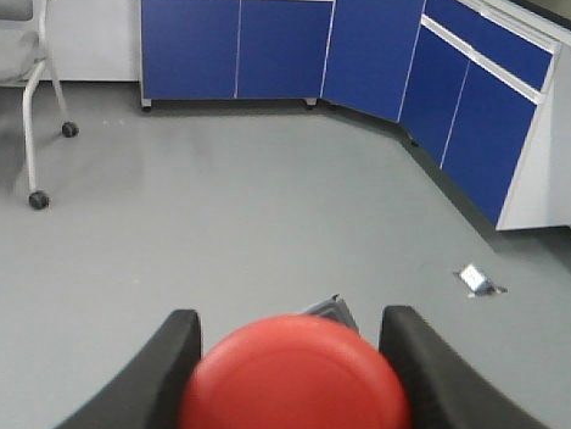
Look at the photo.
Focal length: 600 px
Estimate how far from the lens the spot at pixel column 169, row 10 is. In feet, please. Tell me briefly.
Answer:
Roughly 7.7 feet from the viewpoint.
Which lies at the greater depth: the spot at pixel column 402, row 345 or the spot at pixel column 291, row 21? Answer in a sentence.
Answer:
The more distant is the spot at pixel column 291, row 21.
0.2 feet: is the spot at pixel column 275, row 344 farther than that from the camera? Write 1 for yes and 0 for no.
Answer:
1
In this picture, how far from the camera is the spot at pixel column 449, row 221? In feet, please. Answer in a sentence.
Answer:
The depth is 7.0 feet.
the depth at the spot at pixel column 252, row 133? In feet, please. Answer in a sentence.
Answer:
The depth is 8.4 feet.
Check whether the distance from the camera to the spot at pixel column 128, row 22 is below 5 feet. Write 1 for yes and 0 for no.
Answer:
0
